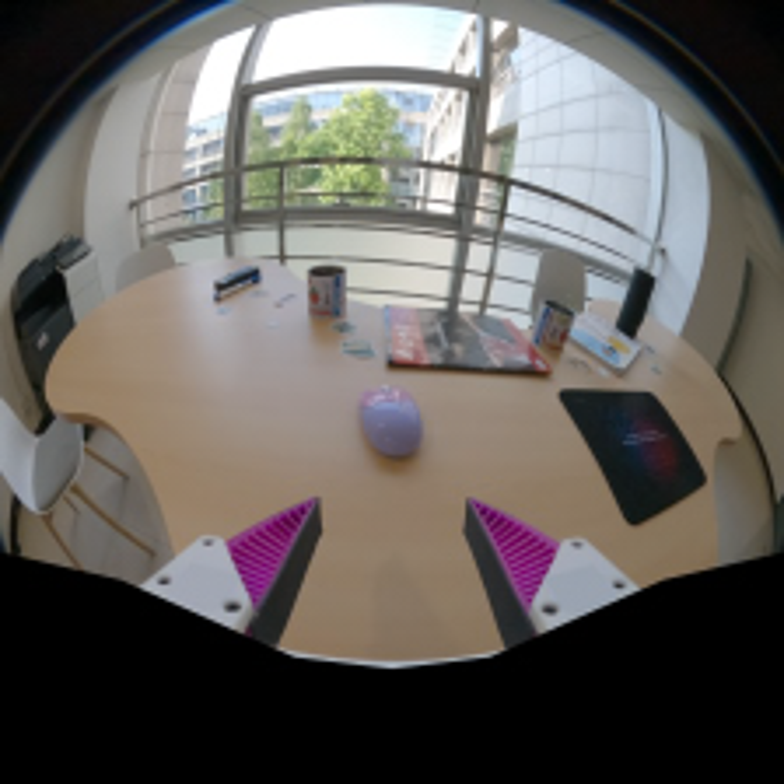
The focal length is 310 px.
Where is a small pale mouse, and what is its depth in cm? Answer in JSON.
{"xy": [390, 414], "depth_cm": 31.2}
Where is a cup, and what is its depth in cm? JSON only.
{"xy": [554, 323], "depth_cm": 49.8}
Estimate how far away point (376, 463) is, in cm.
30.8
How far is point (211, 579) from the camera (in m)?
0.07
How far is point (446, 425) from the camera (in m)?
0.36
